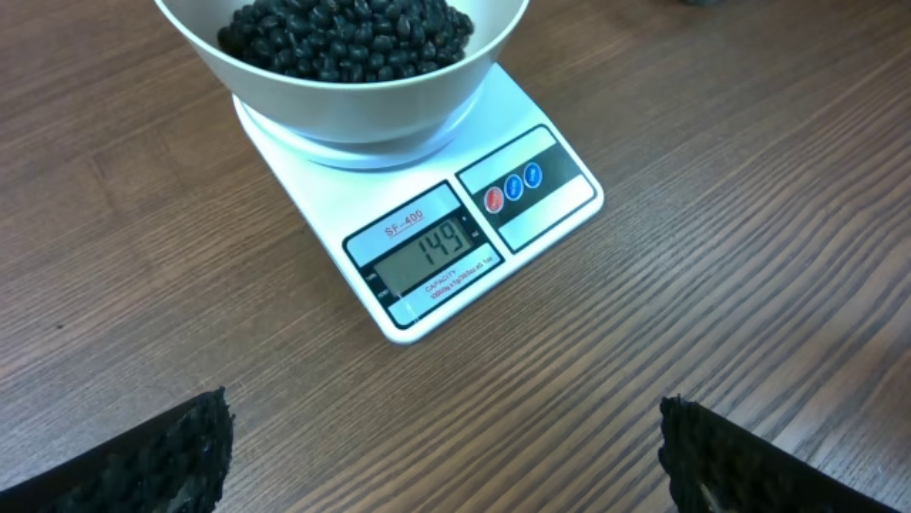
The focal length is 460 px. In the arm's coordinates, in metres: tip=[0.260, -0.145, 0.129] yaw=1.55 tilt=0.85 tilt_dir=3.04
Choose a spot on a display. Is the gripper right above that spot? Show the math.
Display: at (419, 258)
Going straight down, the gripper lands at: (426, 436)
Error right in the picture ≈ -0.008 m
Error up in the picture ≈ 0.085 m
Picture right, in the arm's axes = (cos(yaw), sin(yaw)) = (cos(1.55), sin(1.55)) = (0.021, 1.000)
Picture up, in the arm's axes = (-sin(yaw), cos(yaw)) = (-1.000, 0.021)
Move = error right · picture right + error up · picture up = -0.008 · (0.021, 1.000) + 0.085 · (-1.000, 0.021) = (-0.085, -0.006) m
Target = tip + move = (0.260, -0.145) + (-0.085, -0.006) = (0.175, -0.151) m
Distance to move = √((-0.085)² + (-0.006)²) = 0.085 m
Lined up (within 0.02 m)? 0.085 ≥ 0.02, so no
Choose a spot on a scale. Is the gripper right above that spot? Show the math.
Scale: at (434, 208)
Going straight down, the gripper lands at: (426, 436)
Error right in the picture ≈ 0.000 m
Error up in the picture ≈ 0.113 m
Picture right, in the arm's axes = (cos(yaw), sin(yaw)) = (cos(1.55), sin(1.55)) = (0.021, 1.000)
Picture up, in the arm's axes = (-sin(yaw), cos(yaw)) = (-1.000, 0.021)
Move = error right · picture right + error up · picture up = 0.000 · (0.021, 1.000) + 0.113 · (-1.000, 0.021) = (-0.113, 0.002) m
Target = tip + move = (0.260, -0.145) + (-0.113, 0.002) = (0.147, -0.143) m
Distance to move = √((-0.113)² + 0.002²) = 0.113 m
Lined up (within 0.02 m)? 0.113 ≥ 0.02, so no
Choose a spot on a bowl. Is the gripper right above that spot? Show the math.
Bowl: at (336, 113)
Going straight down, the gripper lands at: (426, 436)
Error right in the picture ≈ -0.043 m
Error up in the picture ≈ 0.119 m
Picture right, in the arm's axes = (cos(yaw), sin(yaw)) = (cos(1.55), sin(1.55)) = (0.021, 1.000)
Picture up, in the arm's axes = (-sin(yaw), cos(yaw)) = (-1.000, 0.021)
Move = error right · picture right + error up · picture up = -0.043 · (0.021, 1.000) + 0.119 · (-1.000, 0.021) = (-0.120, -0.041) m
Target = tip + move = (0.260, -0.145) + (-0.120, -0.041) = (0.140, -0.186) m
Distance to move = √((-0.120)² + (-0.041)²) = 0.127 m
Lined up (within 0.02 m)? 0.127 ≥ 0.02, so no
